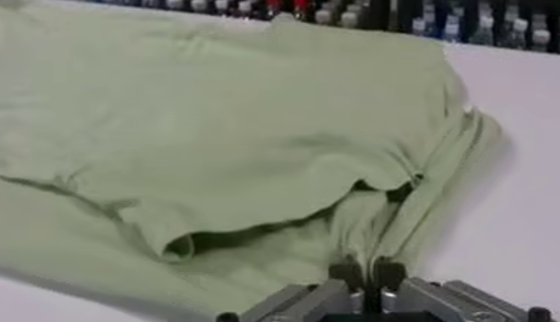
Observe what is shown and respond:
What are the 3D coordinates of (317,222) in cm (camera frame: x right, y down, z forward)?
(2.3, 3.7, 28.5)

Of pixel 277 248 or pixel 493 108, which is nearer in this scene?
pixel 277 248

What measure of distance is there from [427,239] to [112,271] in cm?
17.7

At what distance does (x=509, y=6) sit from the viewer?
1.18m

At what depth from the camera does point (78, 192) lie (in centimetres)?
32.4

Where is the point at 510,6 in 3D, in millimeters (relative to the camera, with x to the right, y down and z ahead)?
(608, -410, 1177)

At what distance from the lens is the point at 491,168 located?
31.0 cm

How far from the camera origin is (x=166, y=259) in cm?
27.3

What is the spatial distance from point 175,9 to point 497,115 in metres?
1.20

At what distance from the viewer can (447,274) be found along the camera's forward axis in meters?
0.24

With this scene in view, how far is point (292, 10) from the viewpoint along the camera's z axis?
1282mm

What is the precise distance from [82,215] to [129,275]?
0.07m

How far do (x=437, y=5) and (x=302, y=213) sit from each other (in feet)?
3.83

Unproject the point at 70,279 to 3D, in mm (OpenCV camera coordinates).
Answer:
(-112, 65, 275)

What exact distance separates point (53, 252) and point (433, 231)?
0.22 metres

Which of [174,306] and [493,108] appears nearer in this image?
[174,306]

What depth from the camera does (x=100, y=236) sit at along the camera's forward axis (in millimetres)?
298

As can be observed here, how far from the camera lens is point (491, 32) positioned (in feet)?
3.63

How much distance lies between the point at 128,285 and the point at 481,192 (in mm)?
217

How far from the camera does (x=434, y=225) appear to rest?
0.898 feet
